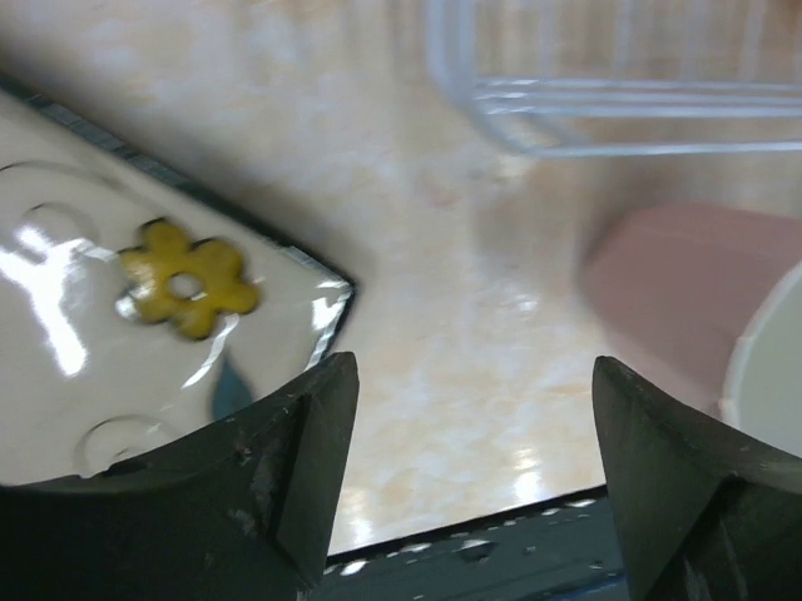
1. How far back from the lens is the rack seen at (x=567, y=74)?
It's 22.5 cm away.
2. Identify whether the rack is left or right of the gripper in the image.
I'm going with right.
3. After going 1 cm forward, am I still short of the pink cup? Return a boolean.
true
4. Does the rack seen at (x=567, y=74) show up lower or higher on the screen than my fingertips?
The rack seen at (x=567, y=74) is higher in the photo.
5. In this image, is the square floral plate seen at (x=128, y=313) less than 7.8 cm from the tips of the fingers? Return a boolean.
false
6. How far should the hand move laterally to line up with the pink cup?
It comes to 7.6 cm to the right.
